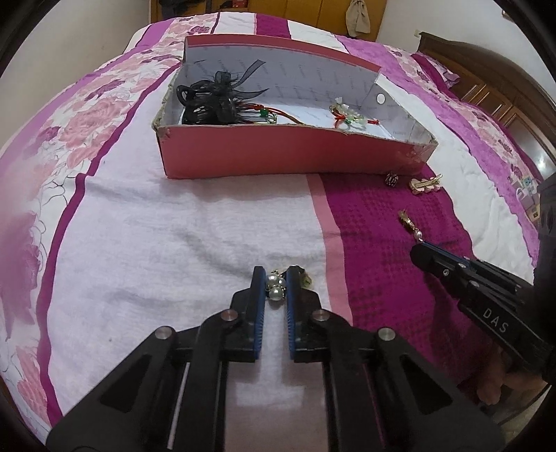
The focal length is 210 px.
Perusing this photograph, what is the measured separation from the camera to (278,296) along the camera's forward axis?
0.109 metres

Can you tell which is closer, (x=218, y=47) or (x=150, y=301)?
(x=150, y=301)

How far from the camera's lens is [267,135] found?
126mm

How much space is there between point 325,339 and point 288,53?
28.2 centimetres

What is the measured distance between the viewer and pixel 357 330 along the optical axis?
7.1 cm

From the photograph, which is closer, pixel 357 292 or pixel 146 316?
pixel 146 316

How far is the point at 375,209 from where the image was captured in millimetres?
155

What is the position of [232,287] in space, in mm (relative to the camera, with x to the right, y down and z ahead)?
(-23, 36, 110)

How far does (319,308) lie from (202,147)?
11.3 centimetres

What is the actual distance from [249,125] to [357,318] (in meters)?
0.130

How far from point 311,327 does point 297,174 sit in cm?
12.0

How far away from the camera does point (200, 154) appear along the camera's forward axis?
12.8cm

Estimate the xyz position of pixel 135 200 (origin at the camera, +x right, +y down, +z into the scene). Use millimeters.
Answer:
(-98, -15, 127)

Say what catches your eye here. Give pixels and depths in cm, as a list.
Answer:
- pearl earring (275, 287): 11.0 cm
- white towel (195, 229): 12.4 cm

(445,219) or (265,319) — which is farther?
(445,219)

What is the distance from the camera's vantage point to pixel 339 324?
0.071 metres

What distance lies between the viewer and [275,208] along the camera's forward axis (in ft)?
0.468

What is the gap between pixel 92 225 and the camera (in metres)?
0.109
